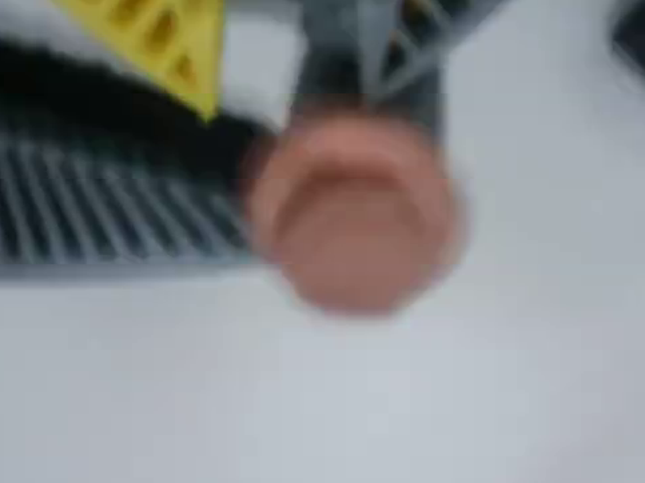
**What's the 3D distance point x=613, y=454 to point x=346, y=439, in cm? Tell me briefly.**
The distance of point x=613, y=454 from point x=346, y=439 is about 10.8 cm.

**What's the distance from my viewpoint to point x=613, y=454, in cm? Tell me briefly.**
The distance between the lens and point x=613, y=454 is 24.1 cm.

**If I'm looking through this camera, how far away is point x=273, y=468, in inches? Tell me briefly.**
Seen from the camera, point x=273, y=468 lies at a depth of 10.2 in.

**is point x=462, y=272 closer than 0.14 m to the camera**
nope

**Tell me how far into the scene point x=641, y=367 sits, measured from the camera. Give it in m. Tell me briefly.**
Measured from the camera, point x=641, y=367 is 0.264 m away.

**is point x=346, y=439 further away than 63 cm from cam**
nope

